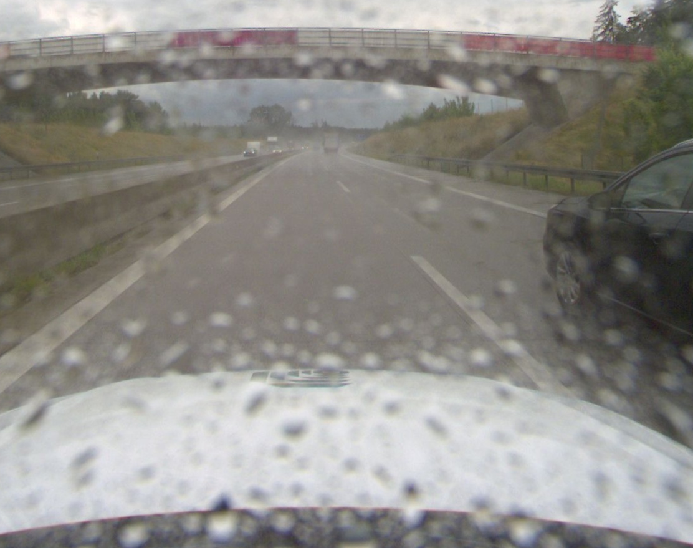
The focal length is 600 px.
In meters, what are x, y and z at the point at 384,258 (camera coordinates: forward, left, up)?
(8.24, -0.48, 0.23)

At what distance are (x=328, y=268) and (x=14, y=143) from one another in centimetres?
4382

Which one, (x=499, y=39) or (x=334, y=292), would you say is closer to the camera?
(x=334, y=292)

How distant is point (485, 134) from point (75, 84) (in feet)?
97.0

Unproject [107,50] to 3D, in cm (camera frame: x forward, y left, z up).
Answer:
(3365, 1454, 1312)

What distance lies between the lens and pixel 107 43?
33769 mm

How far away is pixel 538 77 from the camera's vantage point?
37742 millimetres

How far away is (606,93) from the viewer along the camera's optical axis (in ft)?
118

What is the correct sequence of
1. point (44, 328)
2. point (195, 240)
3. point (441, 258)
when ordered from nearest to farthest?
point (44, 328) → point (441, 258) → point (195, 240)

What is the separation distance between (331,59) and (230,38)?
6218 mm

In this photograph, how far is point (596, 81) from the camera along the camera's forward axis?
118 feet

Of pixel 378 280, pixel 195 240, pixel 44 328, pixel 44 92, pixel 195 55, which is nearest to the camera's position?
pixel 44 328

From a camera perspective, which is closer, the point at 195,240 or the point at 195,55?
the point at 195,240

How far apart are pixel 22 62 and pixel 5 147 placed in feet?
35.6

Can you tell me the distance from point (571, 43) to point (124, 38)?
27023 mm

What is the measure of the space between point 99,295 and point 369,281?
2859mm

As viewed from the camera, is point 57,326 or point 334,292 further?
point 334,292

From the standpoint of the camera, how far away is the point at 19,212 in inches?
266

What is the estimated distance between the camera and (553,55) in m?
35.4

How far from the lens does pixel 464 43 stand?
35.3 meters

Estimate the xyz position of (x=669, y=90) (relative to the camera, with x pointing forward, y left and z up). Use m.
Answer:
(18.29, -9.59, 5.44)

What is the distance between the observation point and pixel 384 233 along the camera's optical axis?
10.5 meters

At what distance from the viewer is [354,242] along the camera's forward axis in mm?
9698
